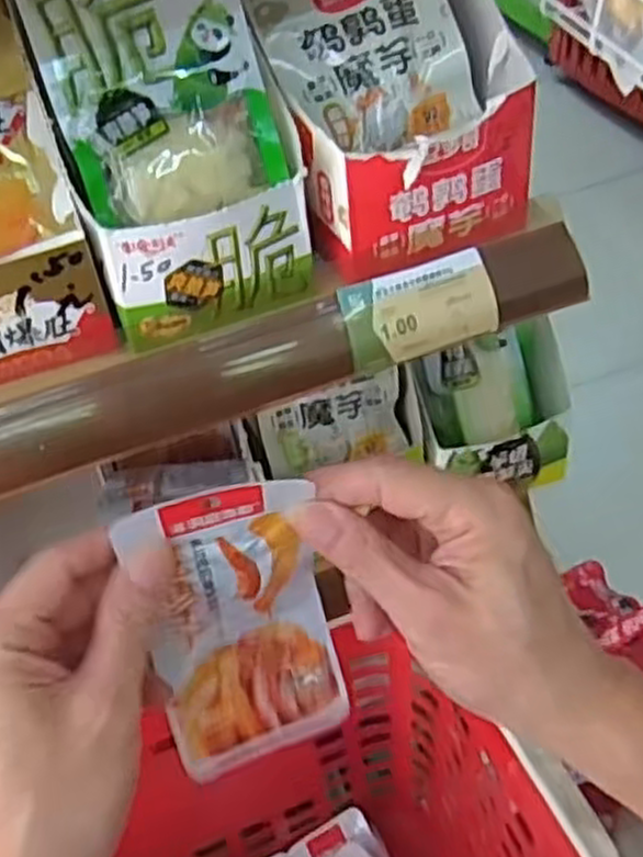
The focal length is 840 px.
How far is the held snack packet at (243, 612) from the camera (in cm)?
35.1
